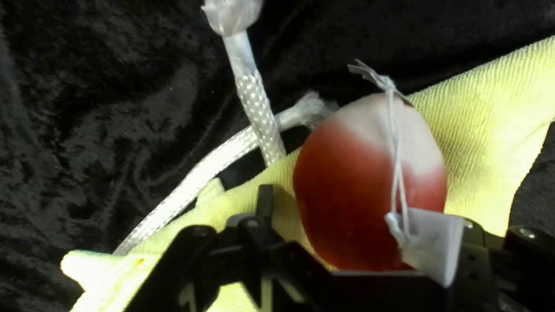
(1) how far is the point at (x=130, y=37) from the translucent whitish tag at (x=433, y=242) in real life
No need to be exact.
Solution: 19 cm
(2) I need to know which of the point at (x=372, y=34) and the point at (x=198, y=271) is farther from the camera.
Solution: the point at (x=372, y=34)
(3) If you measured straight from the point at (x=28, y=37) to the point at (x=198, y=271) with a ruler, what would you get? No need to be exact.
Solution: 19 cm
